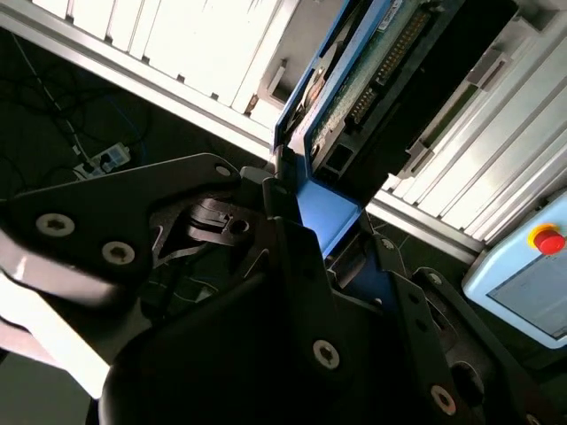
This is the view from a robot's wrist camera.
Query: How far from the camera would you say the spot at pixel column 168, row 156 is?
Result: 1309 millimeters
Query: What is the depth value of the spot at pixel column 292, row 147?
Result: 164 millimeters
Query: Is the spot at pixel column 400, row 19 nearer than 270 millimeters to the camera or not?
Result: Yes
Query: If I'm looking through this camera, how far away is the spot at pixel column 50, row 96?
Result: 1205 millimeters
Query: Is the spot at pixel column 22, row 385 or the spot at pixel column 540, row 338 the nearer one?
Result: The spot at pixel column 540, row 338
